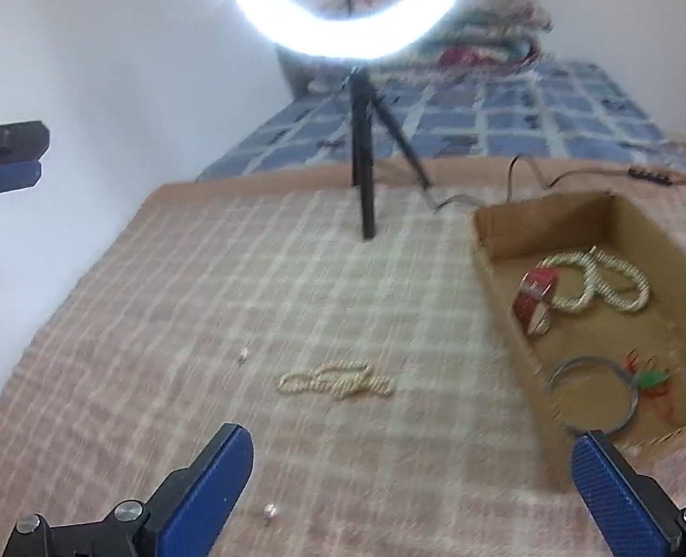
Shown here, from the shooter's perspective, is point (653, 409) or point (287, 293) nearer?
point (653, 409)

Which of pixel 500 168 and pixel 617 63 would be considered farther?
pixel 617 63

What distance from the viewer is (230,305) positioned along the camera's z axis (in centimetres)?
43.9

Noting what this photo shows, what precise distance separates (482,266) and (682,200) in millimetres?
371

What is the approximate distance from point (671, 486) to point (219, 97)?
1.087 meters

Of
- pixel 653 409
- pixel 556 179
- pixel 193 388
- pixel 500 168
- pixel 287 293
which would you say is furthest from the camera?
pixel 500 168

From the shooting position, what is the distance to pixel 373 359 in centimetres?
33.7

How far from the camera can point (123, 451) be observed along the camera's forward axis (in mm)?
320

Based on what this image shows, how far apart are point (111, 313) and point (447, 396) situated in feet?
1.482

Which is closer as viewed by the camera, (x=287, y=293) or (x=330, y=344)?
(x=330, y=344)

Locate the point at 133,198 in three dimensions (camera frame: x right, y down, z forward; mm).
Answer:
(-416, -160, 717)

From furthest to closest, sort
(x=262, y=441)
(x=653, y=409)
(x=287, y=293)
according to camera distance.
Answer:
(x=287, y=293)
(x=262, y=441)
(x=653, y=409)

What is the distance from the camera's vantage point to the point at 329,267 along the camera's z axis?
1.473 ft

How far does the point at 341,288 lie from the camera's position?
416 millimetres

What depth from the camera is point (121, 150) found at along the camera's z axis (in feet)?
2.197

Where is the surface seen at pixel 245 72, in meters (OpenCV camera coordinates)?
(-0.282, -0.562, 0.992)

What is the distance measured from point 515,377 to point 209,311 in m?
0.326

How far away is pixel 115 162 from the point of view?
2.170 ft

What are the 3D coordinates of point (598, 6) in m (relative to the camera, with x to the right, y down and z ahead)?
(0.891, -1.070, 1.051)

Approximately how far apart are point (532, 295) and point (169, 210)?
2.095 ft

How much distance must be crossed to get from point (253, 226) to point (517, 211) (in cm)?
35.6

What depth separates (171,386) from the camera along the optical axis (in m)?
0.368

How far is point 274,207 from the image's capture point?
23.47 inches
